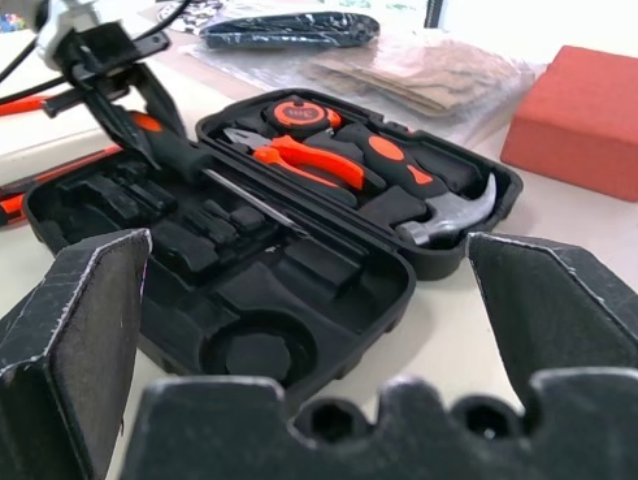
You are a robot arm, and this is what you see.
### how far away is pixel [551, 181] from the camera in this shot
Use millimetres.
The distance from the camera to pixel [551, 181] is 452 millimetres.

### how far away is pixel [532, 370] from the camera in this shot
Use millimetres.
The distance from the camera to pixel [532, 370] is 82 millimetres.

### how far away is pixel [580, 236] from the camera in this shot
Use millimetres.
The distance from the camera to pixel [580, 236] is 390 millimetres.

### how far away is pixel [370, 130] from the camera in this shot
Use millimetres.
The distance from the camera to pixel [370, 130] is 450 millimetres.

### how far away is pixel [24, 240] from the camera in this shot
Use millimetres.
The distance from the camera to pixel [24, 240] is 333 millimetres.

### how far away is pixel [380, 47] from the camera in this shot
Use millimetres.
The distance from the camera to pixel [380, 47] is 626 millimetres.

